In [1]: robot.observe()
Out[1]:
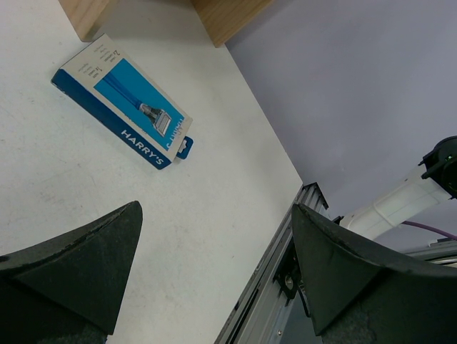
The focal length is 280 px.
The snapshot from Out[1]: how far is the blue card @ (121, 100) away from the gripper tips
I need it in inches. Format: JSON {"result_in": 12.3}
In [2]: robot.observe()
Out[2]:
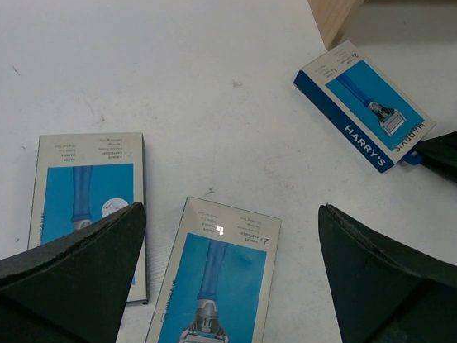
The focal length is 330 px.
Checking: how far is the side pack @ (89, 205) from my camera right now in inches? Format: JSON {"result_in": 13.4}
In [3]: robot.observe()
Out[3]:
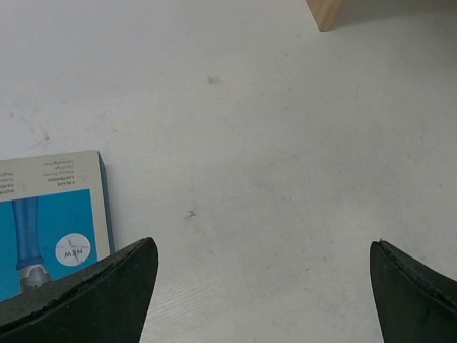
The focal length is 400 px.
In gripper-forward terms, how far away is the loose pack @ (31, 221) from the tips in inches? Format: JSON {"result_in": 4.7}
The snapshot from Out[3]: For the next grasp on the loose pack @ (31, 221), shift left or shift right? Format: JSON {"result": "left"}
